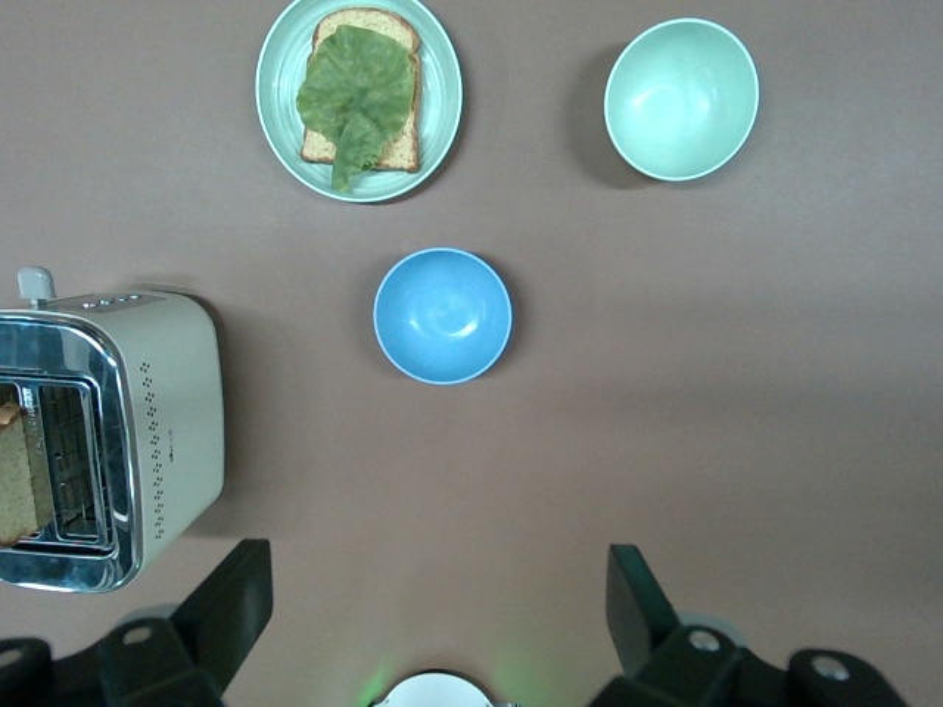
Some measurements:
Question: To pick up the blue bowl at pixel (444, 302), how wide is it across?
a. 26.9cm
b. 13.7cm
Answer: b

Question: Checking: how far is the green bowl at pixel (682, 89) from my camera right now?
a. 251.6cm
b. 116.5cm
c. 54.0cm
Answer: c

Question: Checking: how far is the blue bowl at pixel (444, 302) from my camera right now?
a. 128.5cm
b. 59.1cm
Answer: b

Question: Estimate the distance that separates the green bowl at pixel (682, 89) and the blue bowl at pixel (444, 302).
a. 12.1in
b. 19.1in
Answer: a

